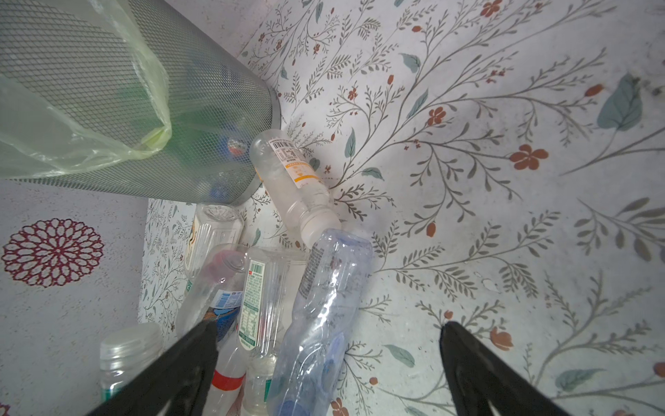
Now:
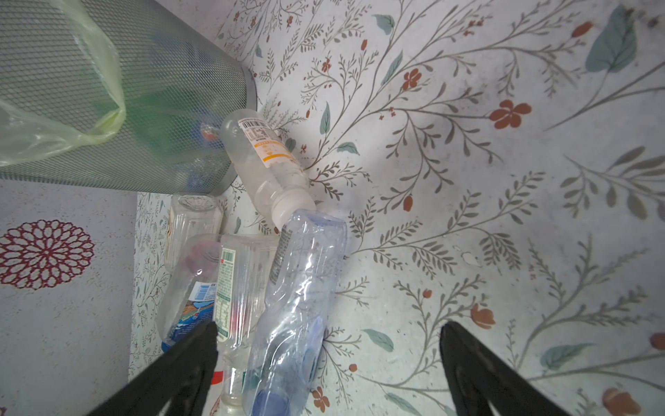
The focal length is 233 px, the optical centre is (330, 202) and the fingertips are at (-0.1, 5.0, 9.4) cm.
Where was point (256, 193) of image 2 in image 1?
[287, 212]
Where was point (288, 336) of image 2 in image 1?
[317, 348]
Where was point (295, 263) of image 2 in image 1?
[325, 280]
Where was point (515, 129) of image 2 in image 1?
[533, 171]
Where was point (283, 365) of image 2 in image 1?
[311, 375]
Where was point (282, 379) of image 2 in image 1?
[309, 389]
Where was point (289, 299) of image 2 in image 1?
[319, 314]
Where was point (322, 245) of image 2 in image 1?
[346, 262]
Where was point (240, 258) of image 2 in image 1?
[268, 270]
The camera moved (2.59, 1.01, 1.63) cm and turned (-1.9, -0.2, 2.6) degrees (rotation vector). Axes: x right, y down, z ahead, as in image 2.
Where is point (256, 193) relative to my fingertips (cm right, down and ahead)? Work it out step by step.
In image 1: (287, 212)
Lens distortion: small
Without the rotation = (287, 212) rotated by (1.9, 0.2, -2.6) degrees = (288, 206)
Shift in x = 288 − 256 = 32 px
Pixels from centre = 288 − 330 = -42 px
Depth = (focal length × move right − pixels from centre × move ahead) ÷ shift = (233 × 2.59 − (-42) × 1.63) ÷ 32 = (603.47 − (-68.46)) ÷ 32 = 671.93 ÷ 32 = 21.0 cm
Right of the camera = (x − centre x) × depth ÷ focal length = (256 − 330) × 21.0 ÷ 233 = -6.7 cm
Down from the camera = (y − centre y) × depth ÷ focal length = (193 − 202) × 21.0 ÷ 233 = -0.8 cm
Offset = (right, down, depth) − fingertips = (-6.7, -0.8, 21.0) − (-0.1, 5.0, 9.4) = (-6.6, -5.8, 11.6) cm
Between the fingers? no
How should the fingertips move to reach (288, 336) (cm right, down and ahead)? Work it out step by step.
In image 1: (317, 348)
Lens distortion: small
Without the rotation = (317, 348) rotated by (1.9, 0.2, -2.6) degrees = (324, 338)
Shift in x = 324 − 288 = 36 px
Pixels from centre = 324 − 330 = -6 px
Depth = (focal length × move right − pixels from centre × move ahead) ÷ shift = (233 × 2.59 − (-6) × 1.63) ÷ 36 = (603.47 − (-9.78)) ÷ 36 = 613.25 ÷ 36 = 17.0 cm
Right of the camera ≈ -3.1 cm
Down from the camera ≈ 9.2 cm
Offset = (right, down, depth) − fingertips = (-3.1, 9.2, 17.0) − (-0.1, 5.0, 9.4) = (-3.0, 4.2, 7.6) cm
Between the fingers? no
